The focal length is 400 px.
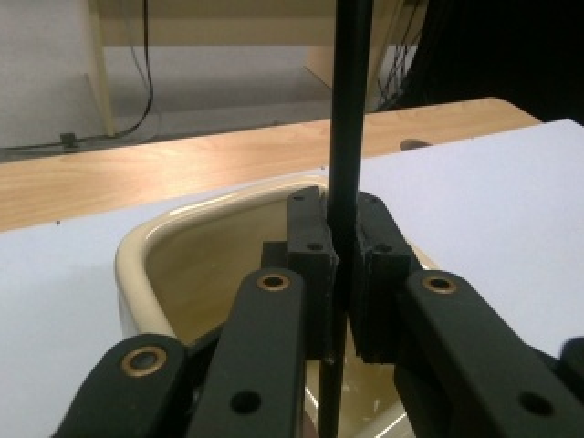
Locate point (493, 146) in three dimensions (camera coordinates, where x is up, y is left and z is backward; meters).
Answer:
(0.078, -0.217, -0.424)

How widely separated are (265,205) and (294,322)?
7.2 cm

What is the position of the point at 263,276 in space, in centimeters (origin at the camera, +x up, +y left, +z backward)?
(-1.1, 0.6, -7.7)

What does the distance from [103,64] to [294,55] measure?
51.20 inches

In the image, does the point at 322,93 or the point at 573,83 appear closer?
the point at 573,83

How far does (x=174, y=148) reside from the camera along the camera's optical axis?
35.9 cm

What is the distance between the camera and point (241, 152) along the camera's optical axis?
1.219ft

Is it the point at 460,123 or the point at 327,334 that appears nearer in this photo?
the point at 327,334

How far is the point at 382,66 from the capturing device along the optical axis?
180.7 cm

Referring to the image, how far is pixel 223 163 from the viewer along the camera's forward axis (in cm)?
35.5

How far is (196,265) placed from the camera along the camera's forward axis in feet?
0.420

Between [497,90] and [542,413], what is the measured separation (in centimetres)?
140.1

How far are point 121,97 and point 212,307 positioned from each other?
1824 mm

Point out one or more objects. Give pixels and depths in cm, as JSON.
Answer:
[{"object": "thin black rod", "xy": [349, 110], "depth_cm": 8.1}]

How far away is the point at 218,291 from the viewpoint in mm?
141

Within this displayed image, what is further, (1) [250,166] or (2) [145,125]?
(2) [145,125]

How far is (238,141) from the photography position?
38.5 centimetres

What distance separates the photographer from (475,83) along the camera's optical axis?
1302 millimetres
